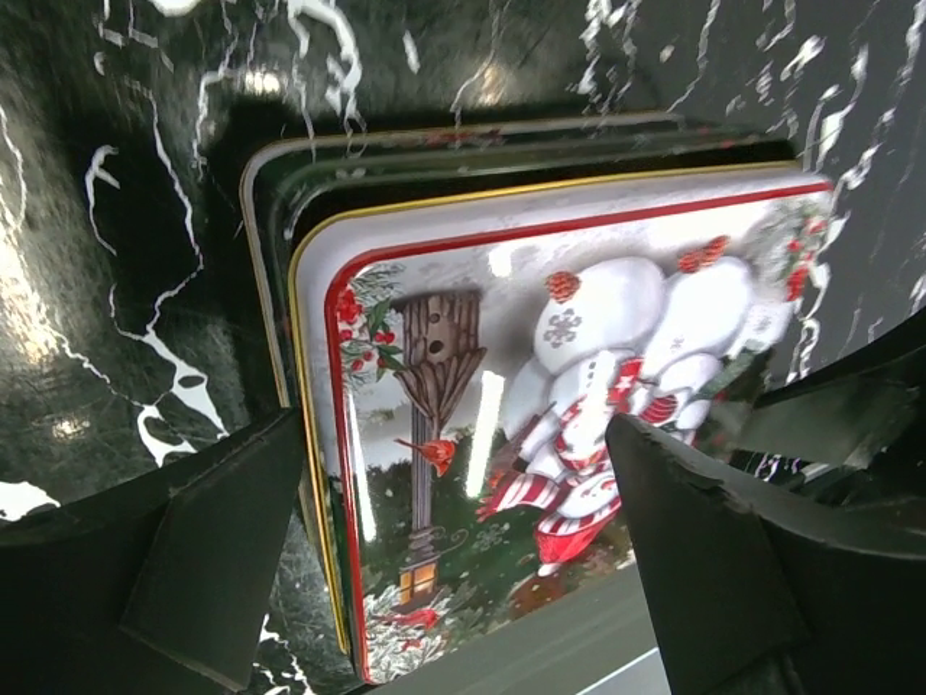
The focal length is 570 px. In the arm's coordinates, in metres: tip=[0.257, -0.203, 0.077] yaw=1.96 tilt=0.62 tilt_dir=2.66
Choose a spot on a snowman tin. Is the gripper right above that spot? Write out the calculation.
Snowman tin: pixel (478, 329)
Going straight down, the gripper lands at: (457, 426)
Gap right in the image ≈ 0.003 m
Gap up in the image ≈ 0.029 m
Image right, in the arm's axes = (cos(yaw), sin(yaw)) = (cos(1.96), sin(1.96)) = (-0.379, 0.925)
Image up, in the arm's axes = (-sin(yaw), cos(yaw)) = (-0.925, -0.379)
Move = gap right × image right + gap up × image up = 0.003 × (-0.379, 0.925) + 0.029 × (-0.925, -0.379) = (-0.028, -0.008) m
New position = tip + move = (0.257, -0.203) + (-0.028, -0.008) = (0.229, -0.211) m
Length of the move = √((-0.028)² + (-0.008)²) = 0.029 m
Lined up (within 0.02 m)? 0.029 ≥ 0.02, so no
